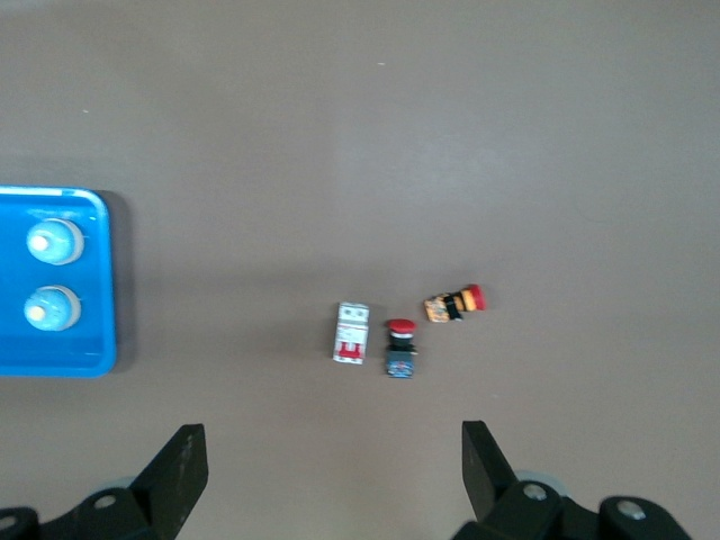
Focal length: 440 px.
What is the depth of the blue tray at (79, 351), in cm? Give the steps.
Real span ≈ 26.2 cm
Edges: (57, 188), (57, 376)
Span in the image = 376 − 188 = 188 px
Distance from the camera = focal length × real span / span in the image = 440 × 26.2 / 188 = 61.3 cm
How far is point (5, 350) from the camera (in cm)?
63.0
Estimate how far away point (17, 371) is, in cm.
60.7
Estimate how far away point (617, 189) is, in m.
0.596
